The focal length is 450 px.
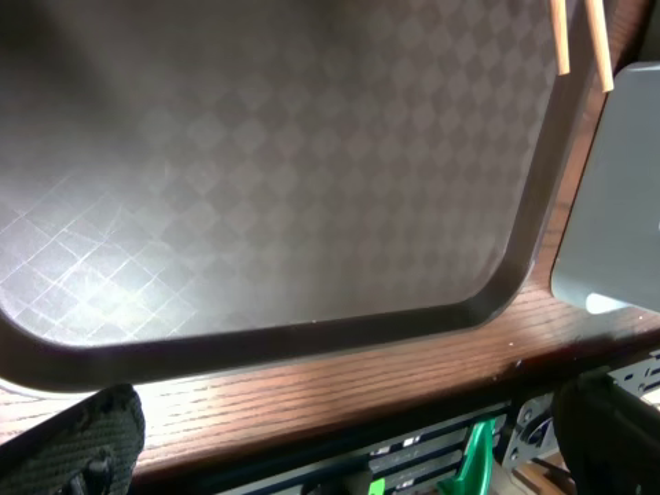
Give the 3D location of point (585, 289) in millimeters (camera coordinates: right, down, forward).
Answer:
(182, 30, 311)

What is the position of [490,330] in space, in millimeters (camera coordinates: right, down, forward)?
(116, 60, 320)

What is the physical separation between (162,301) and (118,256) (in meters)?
0.03

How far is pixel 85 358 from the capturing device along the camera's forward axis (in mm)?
184

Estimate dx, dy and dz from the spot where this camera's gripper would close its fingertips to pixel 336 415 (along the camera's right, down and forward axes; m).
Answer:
(0.002, 0.070, 0.180)

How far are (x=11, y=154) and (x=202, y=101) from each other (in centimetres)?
6.6

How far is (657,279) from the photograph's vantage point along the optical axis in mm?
269

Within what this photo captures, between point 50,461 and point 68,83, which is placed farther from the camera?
point 68,83

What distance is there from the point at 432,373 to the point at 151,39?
25.6cm

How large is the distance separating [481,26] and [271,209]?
0.14 metres

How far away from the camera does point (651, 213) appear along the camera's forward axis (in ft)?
0.89

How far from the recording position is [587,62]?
24.9cm

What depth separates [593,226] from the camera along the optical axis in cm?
30.3

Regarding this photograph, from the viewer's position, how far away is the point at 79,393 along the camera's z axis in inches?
6.92

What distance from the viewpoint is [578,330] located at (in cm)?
38.2

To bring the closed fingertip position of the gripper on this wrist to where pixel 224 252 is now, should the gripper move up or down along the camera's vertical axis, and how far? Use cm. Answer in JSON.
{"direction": "up", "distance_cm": 3.2}

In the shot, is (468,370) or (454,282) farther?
(468,370)

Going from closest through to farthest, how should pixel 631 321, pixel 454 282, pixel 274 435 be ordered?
pixel 274 435
pixel 454 282
pixel 631 321

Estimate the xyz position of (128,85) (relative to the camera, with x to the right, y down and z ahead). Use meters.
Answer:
(-0.071, -0.057, 0.158)

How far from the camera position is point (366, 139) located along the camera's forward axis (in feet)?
0.69

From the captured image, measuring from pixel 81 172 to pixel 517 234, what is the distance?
0.24 meters

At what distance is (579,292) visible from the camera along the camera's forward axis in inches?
12.41

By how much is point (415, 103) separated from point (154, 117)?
0.394ft

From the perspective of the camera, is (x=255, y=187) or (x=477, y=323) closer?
(x=255, y=187)

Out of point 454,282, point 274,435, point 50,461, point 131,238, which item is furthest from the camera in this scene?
point 454,282

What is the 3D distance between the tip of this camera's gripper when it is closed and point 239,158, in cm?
12.2

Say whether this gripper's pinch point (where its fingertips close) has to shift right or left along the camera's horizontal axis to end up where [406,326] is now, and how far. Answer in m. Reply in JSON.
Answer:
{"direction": "right", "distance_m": 0.043}
